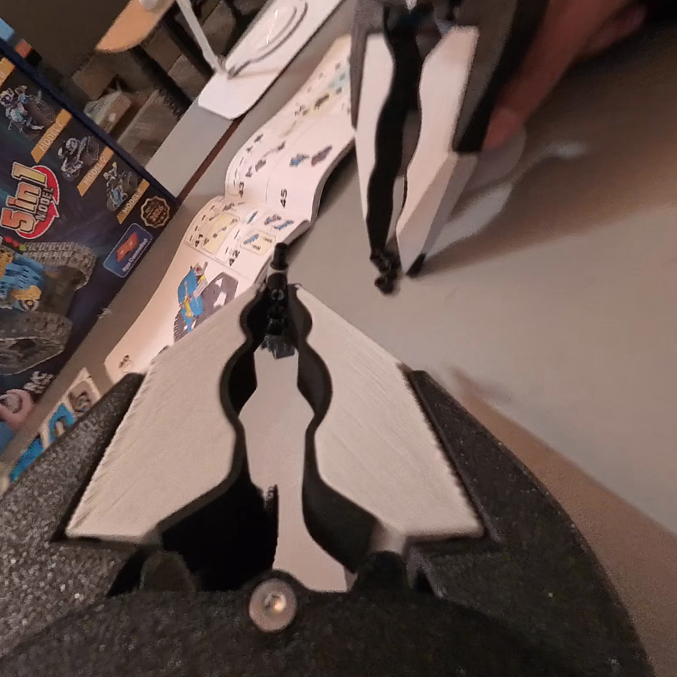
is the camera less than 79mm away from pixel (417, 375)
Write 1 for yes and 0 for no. 0
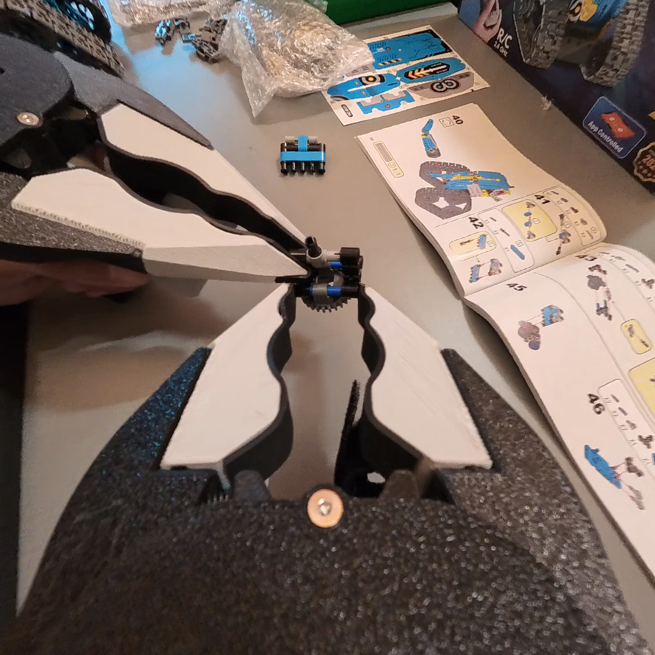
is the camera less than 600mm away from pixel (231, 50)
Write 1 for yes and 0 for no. 1
